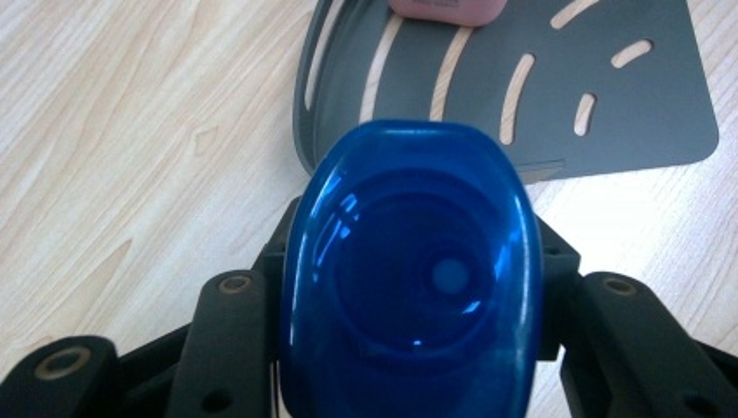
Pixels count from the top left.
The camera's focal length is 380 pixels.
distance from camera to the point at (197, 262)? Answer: 21.8 centimeters
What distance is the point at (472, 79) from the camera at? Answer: 21.9 centimeters
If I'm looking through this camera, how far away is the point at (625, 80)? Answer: 21.1 centimeters
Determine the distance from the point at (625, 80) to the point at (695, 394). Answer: 21.4 centimeters
